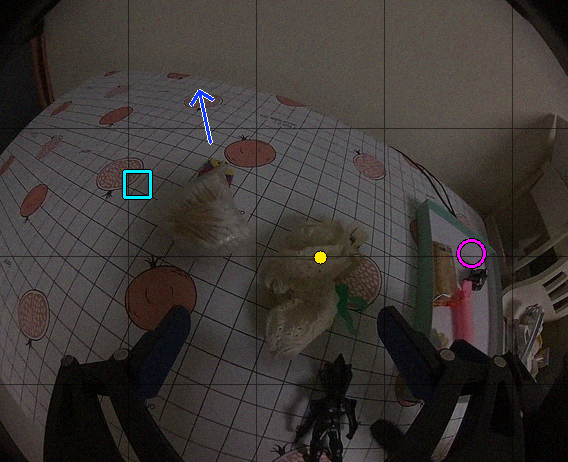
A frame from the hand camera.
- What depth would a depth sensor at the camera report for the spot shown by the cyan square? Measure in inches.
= 8.8
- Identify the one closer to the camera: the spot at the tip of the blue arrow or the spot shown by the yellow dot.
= spot shown by the yellow dot
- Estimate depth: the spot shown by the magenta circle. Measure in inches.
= 12.3
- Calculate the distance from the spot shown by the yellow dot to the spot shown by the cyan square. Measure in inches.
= 9.0
